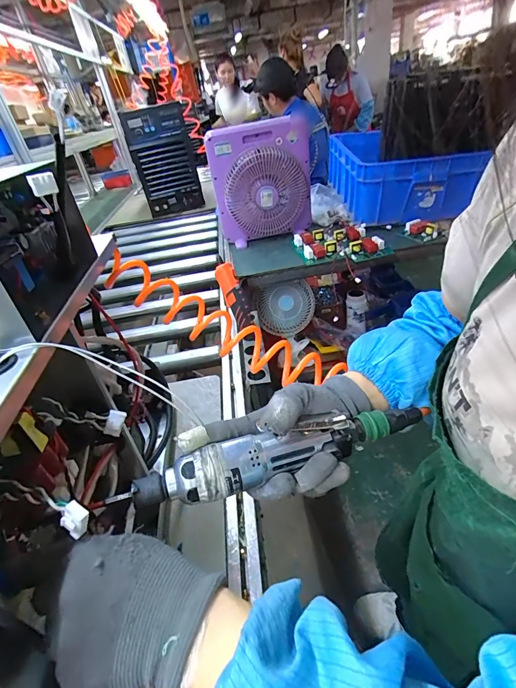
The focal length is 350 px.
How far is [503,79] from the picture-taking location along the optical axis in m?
0.92

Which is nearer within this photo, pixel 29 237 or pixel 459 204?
pixel 29 237

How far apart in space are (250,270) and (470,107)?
744mm

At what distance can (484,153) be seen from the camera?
1016 mm

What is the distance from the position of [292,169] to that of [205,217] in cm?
71.7

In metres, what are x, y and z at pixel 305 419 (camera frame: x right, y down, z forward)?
(0.040, 0.065, 0.298)

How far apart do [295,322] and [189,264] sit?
445 mm

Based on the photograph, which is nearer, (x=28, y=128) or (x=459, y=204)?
(x=459, y=204)

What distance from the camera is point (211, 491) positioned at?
264mm

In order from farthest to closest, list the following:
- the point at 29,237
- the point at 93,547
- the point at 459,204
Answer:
the point at 459,204 → the point at 29,237 → the point at 93,547

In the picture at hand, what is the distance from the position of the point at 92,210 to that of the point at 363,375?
2056 mm

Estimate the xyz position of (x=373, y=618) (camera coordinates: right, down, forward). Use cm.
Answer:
(30.0, 71.5, 91.2)

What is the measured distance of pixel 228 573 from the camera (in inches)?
16.96

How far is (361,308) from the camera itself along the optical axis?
1.30m

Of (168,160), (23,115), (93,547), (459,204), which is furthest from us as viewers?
(168,160)

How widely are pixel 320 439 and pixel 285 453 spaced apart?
0.113 ft

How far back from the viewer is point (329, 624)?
190mm

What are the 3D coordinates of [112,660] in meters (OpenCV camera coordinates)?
(-0.080, 0.174, 0.193)

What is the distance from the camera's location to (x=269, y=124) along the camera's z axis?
1.02 metres

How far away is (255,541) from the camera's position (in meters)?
0.45

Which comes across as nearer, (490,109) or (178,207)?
(490,109)

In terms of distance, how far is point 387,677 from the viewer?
16.5 centimetres

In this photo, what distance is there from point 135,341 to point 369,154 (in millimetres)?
1171
